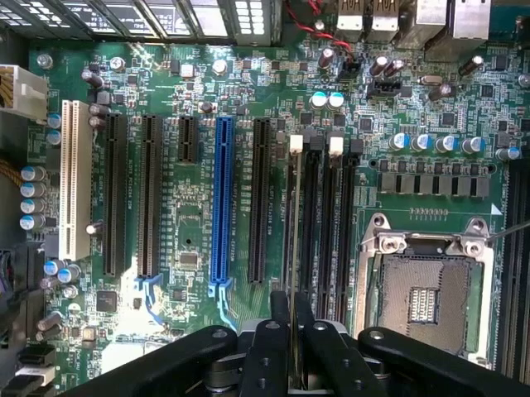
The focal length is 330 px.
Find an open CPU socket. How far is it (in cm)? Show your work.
Position in the image: (426, 289)
Opposite edges: (359, 281), (490, 291)
Apparent size = √((490 − 359)² + (291 − 281)²) = 131 px
Physical size ≈ 7.5 cm
Distance from the camera = focal length × physical size ÷ apparent size = 330 × 7.5 ÷ 131 = 18.9 cm
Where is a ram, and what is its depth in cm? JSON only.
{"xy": [294, 231], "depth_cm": 16.8}
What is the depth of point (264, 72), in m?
0.183
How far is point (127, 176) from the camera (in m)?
0.186
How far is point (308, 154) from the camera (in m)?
0.175
